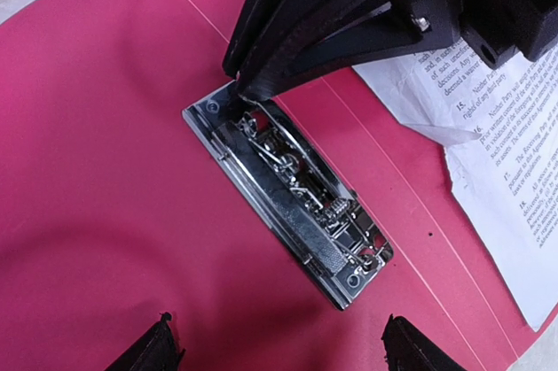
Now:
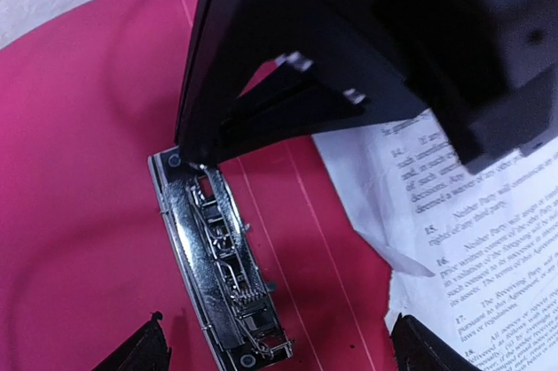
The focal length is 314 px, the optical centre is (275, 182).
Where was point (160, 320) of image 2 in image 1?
on the gripper
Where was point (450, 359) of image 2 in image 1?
on the gripper
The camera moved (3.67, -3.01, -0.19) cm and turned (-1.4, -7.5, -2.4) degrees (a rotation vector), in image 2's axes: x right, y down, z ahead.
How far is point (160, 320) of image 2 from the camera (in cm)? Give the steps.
In image 1: it moves with the camera, so can't triangulate
Depth by eye: about 11.0 cm
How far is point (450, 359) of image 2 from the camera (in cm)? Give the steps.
In image 1: it moves with the camera, so can't triangulate
Depth by eye: about 6.2 cm
